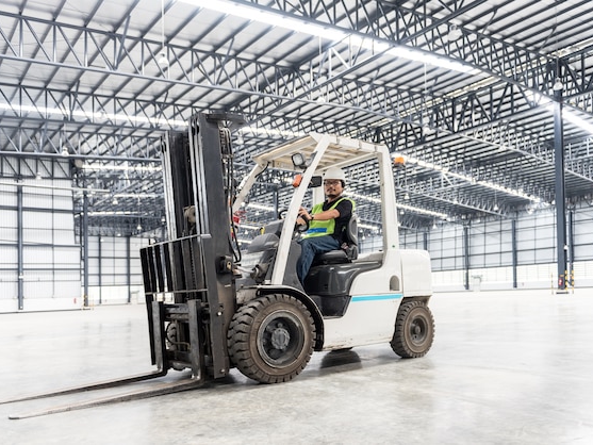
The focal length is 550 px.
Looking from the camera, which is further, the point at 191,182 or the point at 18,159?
the point at 18,159

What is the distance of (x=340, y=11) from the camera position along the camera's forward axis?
1746cm

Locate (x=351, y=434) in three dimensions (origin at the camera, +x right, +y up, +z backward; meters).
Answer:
(0.34, -1.31, -3.38)

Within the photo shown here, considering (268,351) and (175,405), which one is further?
(268,351)

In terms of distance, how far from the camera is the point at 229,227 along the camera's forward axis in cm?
527

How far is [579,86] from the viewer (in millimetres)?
23418

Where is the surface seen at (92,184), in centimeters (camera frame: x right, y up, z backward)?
(-1548, 286, -4161)

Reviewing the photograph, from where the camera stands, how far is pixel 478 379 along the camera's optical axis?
16.9 feet

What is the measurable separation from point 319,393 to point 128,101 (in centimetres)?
2214

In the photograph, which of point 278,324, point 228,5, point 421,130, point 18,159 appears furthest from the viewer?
point 18,159

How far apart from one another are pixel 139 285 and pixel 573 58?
4807cm

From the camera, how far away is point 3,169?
35.3 m

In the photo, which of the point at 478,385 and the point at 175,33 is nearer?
the point at 478,385

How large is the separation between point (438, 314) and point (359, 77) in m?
11.4

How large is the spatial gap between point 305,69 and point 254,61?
225 cm

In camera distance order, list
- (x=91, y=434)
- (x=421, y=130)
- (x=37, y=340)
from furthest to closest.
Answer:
(x=421, y=130), (x=37, y=340), (x=91, y=434)

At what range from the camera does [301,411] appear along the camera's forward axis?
4.04 m

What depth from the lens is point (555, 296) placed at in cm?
2590

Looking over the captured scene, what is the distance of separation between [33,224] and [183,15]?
23912 millimetres

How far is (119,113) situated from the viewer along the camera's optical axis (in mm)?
25507

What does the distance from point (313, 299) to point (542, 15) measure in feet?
56.9

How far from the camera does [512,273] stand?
52132mm

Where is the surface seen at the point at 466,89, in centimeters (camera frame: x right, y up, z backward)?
(791, 615, -2559)
